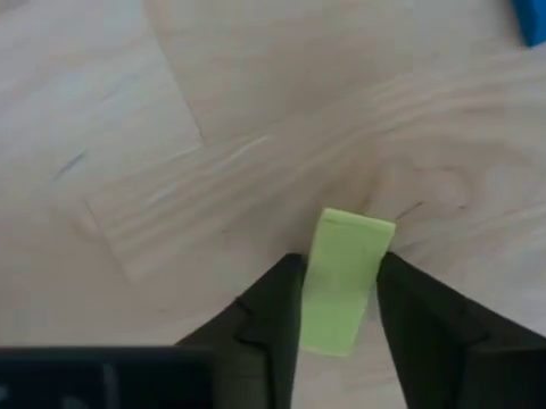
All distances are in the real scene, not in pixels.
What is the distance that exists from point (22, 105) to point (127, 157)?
1.15 inches

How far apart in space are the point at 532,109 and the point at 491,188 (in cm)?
2.2

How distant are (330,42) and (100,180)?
7.2cm

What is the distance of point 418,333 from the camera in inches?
2.90

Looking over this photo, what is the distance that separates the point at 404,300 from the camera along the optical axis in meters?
0.080

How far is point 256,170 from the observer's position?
0.332 ft

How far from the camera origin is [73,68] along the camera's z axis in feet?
0.319

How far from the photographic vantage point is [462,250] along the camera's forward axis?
0.103 metres

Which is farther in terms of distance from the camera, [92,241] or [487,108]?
[92,241]

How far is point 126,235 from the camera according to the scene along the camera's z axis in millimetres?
112

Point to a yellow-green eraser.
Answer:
[340, 273]

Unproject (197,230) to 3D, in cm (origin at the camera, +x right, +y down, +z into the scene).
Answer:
(-2.2, 0.7, 10.9)

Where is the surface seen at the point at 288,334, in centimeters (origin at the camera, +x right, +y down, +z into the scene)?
(0.3, 2.8, 7.8)

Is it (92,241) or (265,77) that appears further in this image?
(92,241)

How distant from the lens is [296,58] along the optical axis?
9.0cm

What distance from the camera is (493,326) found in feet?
0.197

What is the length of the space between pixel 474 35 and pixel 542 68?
19mm
